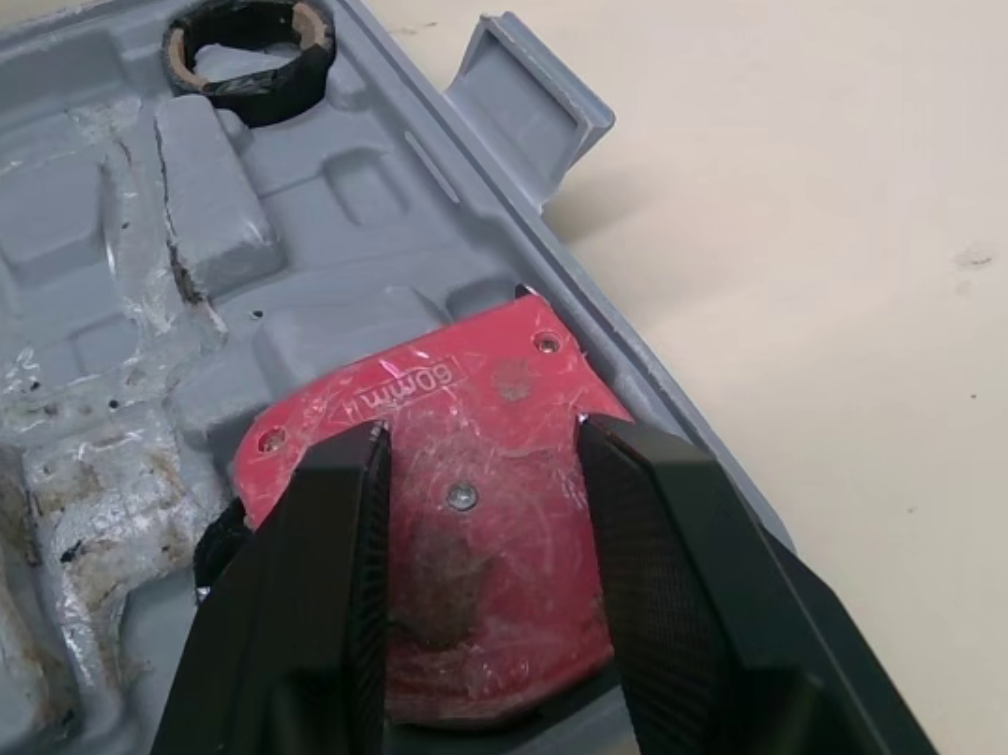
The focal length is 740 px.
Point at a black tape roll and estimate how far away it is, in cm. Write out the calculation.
Position in the image: (235, 19)
Edges: (165, 59), (332, 59)
Span in pixels = 332 - 165 = 167 px
Physical span ≈ 4.2 cm
Depth = focal length × physical span / span in pixels = 740 × 4.2 / 167 = 18.6 cm
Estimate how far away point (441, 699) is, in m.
0.094
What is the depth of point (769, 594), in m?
0.063
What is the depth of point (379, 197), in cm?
15.9
